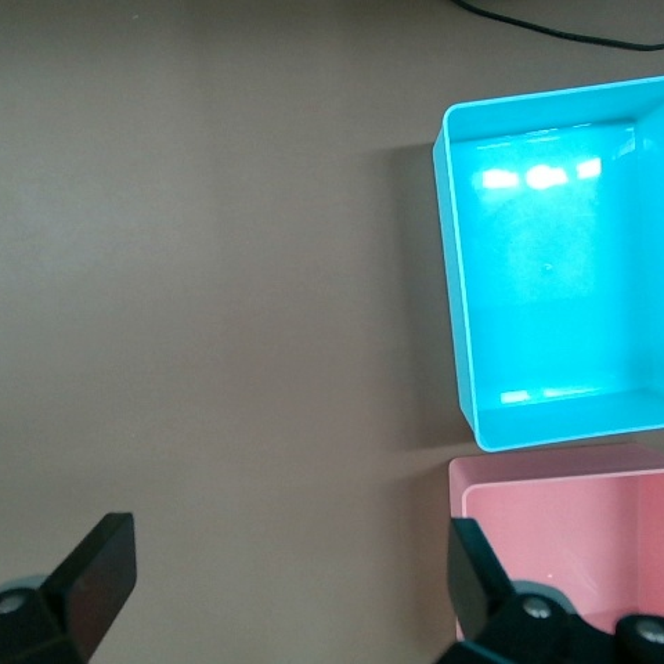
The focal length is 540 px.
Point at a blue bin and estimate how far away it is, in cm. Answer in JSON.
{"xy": [459, 275], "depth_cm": 50.7}
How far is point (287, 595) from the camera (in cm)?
62.9
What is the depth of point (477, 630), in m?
0.12
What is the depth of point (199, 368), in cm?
59.7
